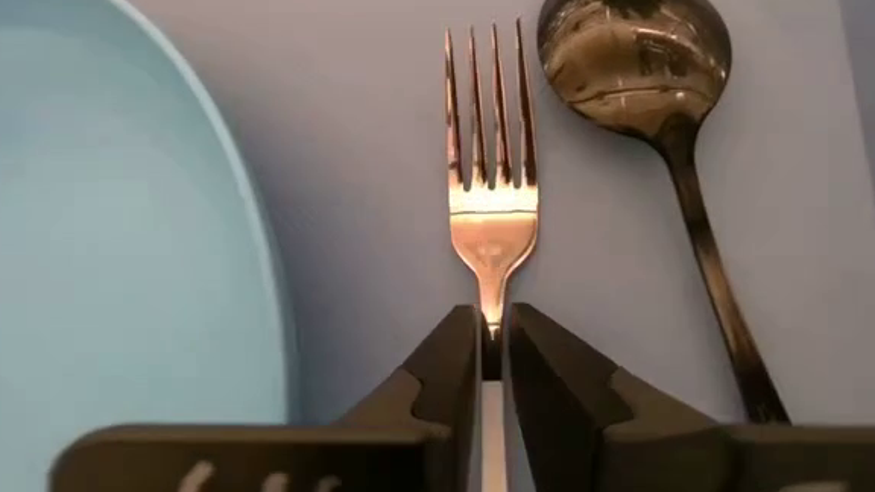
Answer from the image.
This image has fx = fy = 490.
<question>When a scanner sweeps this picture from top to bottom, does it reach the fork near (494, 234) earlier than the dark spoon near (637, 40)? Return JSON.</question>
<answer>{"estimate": "no"}</answer>
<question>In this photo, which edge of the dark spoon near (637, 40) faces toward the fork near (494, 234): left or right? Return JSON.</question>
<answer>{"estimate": "left"}</answer>
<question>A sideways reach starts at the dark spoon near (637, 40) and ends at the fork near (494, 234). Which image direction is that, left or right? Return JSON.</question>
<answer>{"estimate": "left"}</answer>
